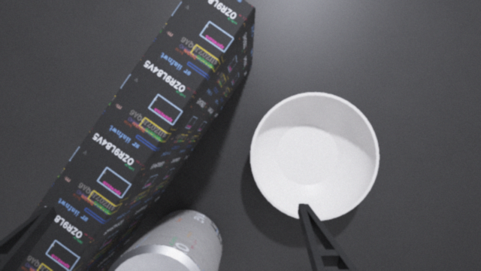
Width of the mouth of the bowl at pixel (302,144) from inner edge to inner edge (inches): 4.3
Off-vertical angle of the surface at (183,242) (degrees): 0
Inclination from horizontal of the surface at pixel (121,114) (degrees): 0
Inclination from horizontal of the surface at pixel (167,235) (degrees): 90
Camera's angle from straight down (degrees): 2
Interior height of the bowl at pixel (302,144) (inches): 1.3
